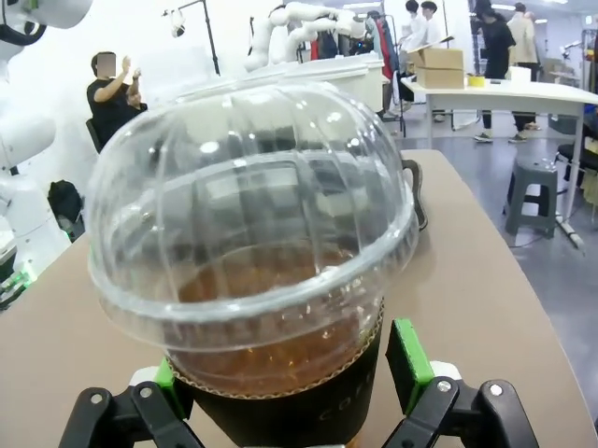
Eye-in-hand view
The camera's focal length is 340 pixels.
Estimate the camera's range to the cup near column 253, row 234.
A: 0.064 metres
B: 0.029 metres
A
Estimate, in the real 3D scene, the distance from the cup near column 253, row 234 to point column 30, row 349.
A: 1.408 metres
B: 0.175 metres
C: 0.703 metres
D: 0.351 metres
D
Which sits further from the lens, point column 53, row 274 or point column 588, row 299?
A: point column 53, row 274
B: point column 588, row 299
B
How long would a straight line from point column 320, row 49 to point column 588, row 299 be?
A: 1.839 metres
B: 3.382 metres
B
